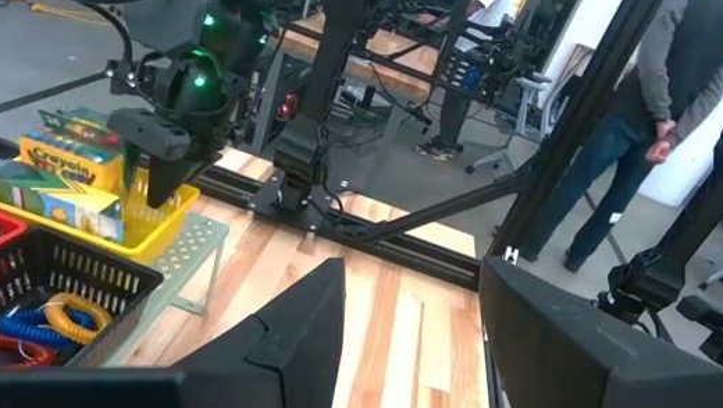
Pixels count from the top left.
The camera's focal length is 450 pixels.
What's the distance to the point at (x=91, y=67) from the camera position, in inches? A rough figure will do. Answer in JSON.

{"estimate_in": 113}

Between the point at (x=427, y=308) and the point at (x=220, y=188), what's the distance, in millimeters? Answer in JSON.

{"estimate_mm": 409}

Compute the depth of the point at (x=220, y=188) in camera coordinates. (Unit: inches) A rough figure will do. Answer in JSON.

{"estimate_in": 31}

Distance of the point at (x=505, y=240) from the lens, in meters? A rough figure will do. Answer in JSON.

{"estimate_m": 0.75}

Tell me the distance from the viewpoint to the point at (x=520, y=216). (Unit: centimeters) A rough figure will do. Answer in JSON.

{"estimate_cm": 72}

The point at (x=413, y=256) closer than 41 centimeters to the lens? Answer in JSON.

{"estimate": false}

